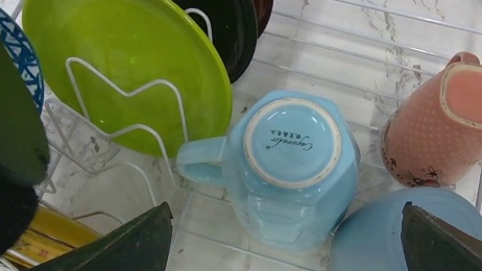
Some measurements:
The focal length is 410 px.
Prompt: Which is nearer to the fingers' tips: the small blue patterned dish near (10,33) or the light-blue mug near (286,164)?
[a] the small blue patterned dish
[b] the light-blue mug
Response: b

